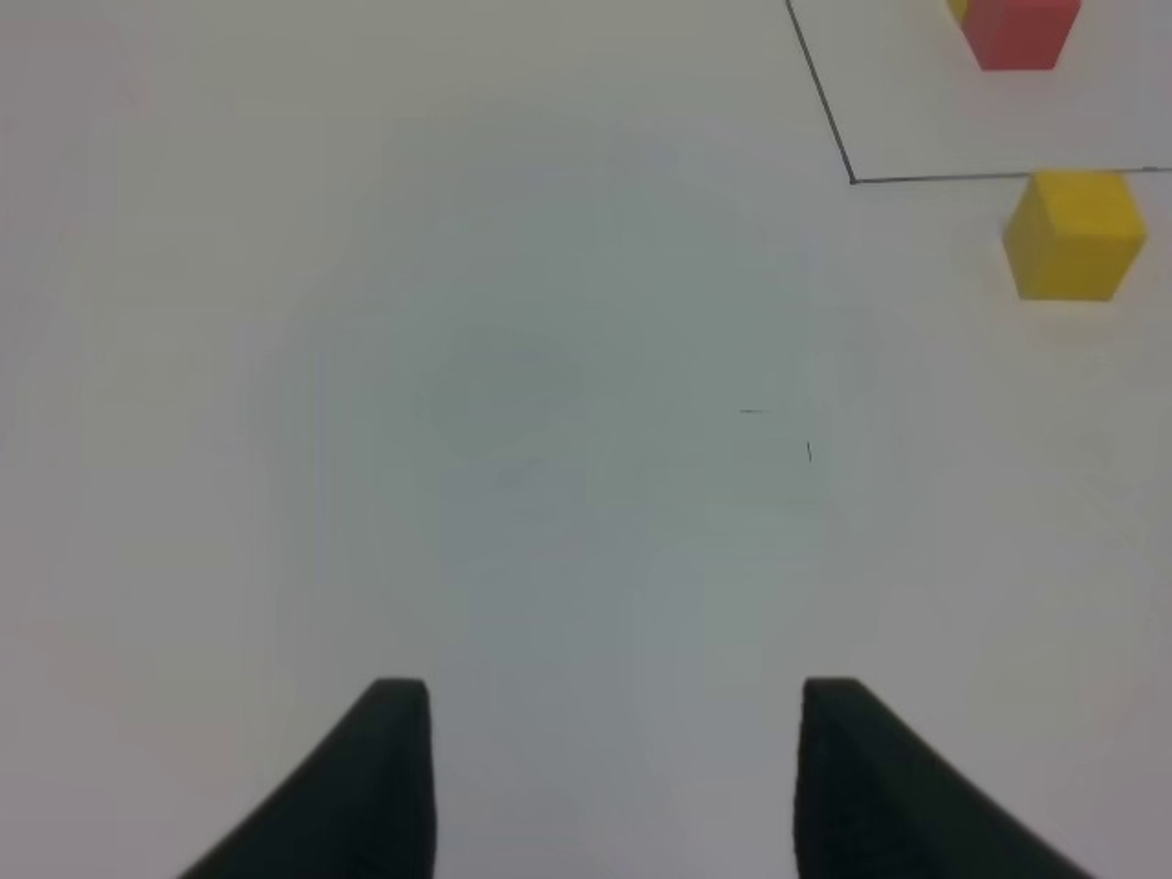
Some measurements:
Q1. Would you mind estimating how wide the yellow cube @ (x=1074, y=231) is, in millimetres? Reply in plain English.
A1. The real width of the yellow cube @ (x=1074, y=231) is roughly 50 mm.

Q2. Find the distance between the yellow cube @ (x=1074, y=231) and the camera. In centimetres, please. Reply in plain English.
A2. Seen from the camera, the yellow cube @ (x=1074, y=231) lies at a depth of 38.6 cm.

